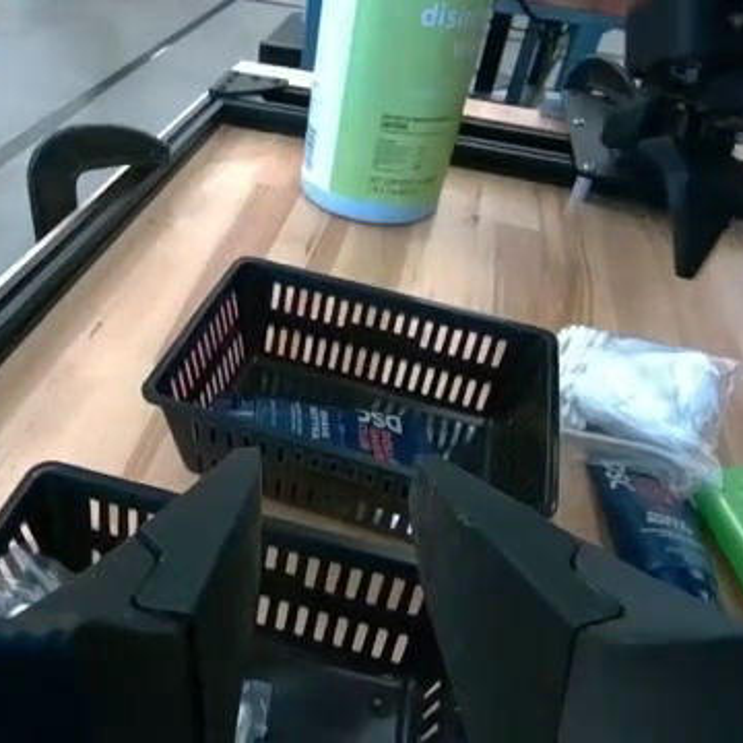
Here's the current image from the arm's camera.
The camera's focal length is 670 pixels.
sideways and vertical correction to aim the gripper at the tall pale-green cylinder seen at (399, 44), in m? Roughly is fine. Answer: It needs 0.06 metres right and 0.11 metres up.
Moving forward 0.2 metres along where it's aimed, does the hand stay short of the tall pale-green cylinder seen at (399, 44)? True or false? Answer: true
